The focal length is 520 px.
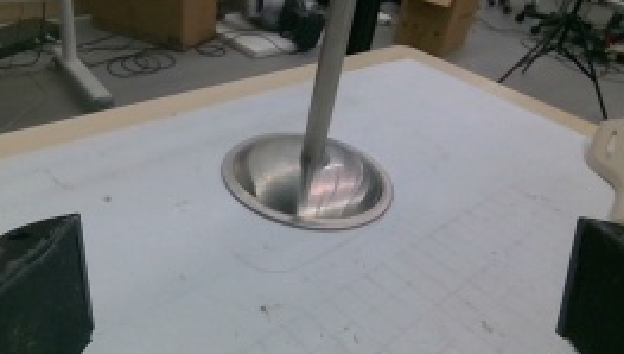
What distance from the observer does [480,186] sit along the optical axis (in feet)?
1.618

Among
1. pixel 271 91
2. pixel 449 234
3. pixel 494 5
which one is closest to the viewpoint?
pixel 449 234

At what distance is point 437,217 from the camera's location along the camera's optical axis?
0.438 metres

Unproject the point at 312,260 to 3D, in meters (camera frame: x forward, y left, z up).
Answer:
(0.366, 0.001, -0.059)

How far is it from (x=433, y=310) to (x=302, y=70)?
41.1 centimetres

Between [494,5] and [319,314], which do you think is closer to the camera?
[319,314]

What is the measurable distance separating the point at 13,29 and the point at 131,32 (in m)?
0.493

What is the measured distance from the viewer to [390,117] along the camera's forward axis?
1.930ft

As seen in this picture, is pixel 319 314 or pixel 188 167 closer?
pixel 319 314

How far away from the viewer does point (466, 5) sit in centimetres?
284.6

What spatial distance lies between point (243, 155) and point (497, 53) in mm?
2906

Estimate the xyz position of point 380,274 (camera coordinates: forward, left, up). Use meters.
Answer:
(0.366, -0.048, -0.069)

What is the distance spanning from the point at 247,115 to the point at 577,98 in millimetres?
2546

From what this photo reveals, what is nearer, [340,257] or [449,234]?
[340,257]

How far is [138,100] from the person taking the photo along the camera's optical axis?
1.853 meters

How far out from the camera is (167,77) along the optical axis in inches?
81.05

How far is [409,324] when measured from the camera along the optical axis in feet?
1.084

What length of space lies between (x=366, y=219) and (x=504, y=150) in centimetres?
23.0

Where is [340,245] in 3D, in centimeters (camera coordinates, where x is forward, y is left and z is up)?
(38.4, -2.0, -5.1)

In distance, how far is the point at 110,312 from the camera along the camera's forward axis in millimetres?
295

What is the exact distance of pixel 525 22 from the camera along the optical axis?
12.124ft

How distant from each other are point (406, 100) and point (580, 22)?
3171 mm

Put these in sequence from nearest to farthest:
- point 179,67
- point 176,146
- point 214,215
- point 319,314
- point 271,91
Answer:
point 319,314 → point 214,215 → point 176,146 → point 271,91 → point 179,67
